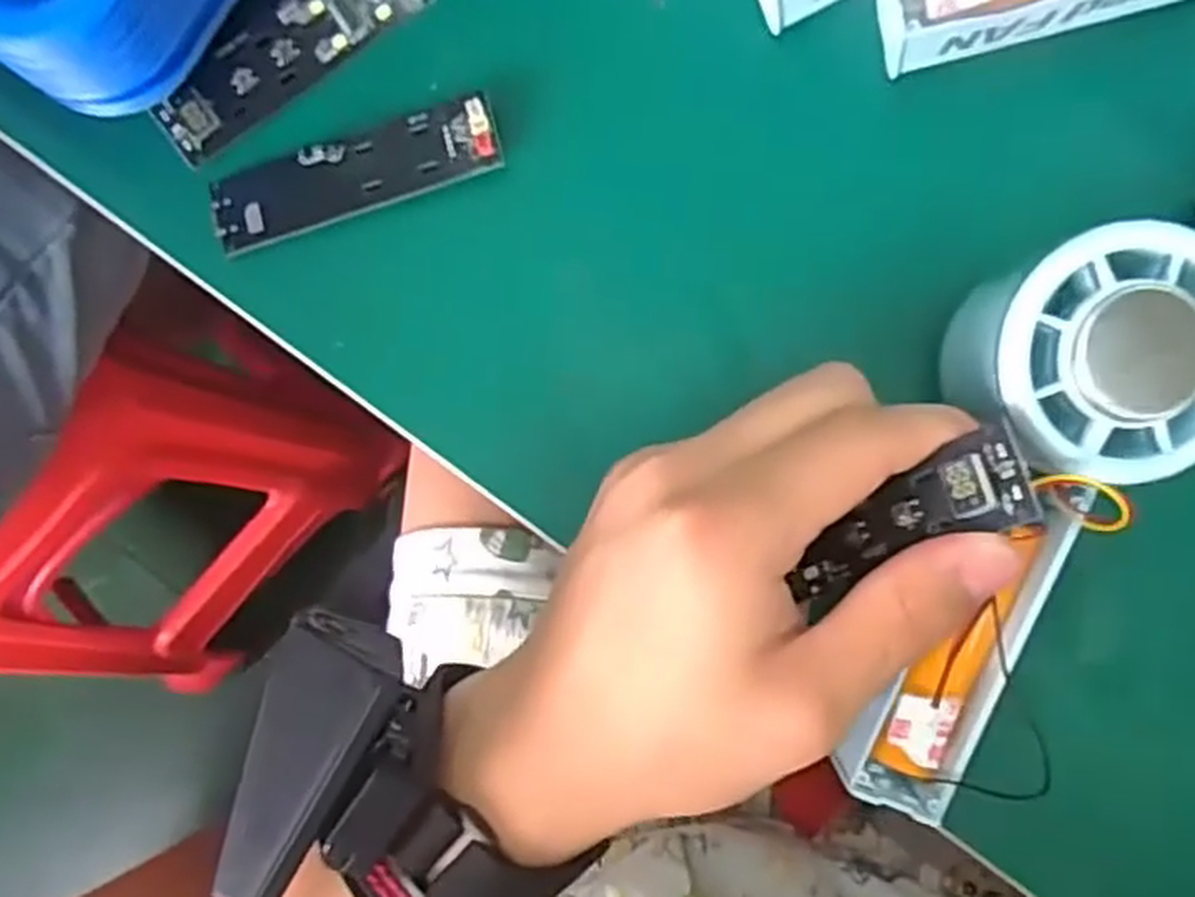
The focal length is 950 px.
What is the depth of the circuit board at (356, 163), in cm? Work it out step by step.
Edges: (212, 221), (497, 126)
Physical span: about 9.1 cm
Apparent span = sqrt((497 - 212)^2 + (221 - 126)^2) = 300 px
Distance from the camera = focal length * physical span / apparent span = 950 * 9.1 / 300 = 28.8 cm
